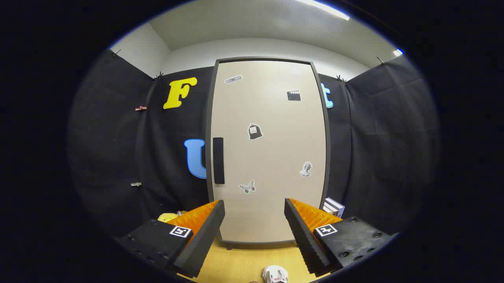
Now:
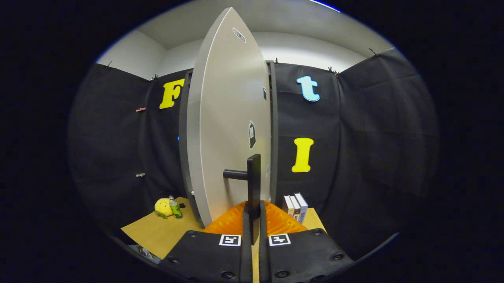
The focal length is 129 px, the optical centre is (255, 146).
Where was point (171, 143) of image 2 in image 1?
[179, 148]
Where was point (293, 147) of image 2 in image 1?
hidden
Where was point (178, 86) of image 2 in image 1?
[186, 85]
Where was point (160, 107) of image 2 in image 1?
[164, 106]
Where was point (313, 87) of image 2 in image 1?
[327, 94]
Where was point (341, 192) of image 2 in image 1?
[354, 195]
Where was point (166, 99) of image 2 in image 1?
[171, 98]
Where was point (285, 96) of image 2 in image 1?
hidden
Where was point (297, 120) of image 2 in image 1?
hidden
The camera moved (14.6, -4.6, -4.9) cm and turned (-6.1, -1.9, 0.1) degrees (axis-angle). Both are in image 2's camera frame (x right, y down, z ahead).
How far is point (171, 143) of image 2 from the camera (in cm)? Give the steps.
In image 1: (179, 148)
Lens distortion: too large to triangulate
Depth by eye ≈ 85.3 cm
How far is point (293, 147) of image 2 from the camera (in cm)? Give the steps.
In image 1: hidden, so can't triangulate
Depth by eye ≈ 89.3 cm
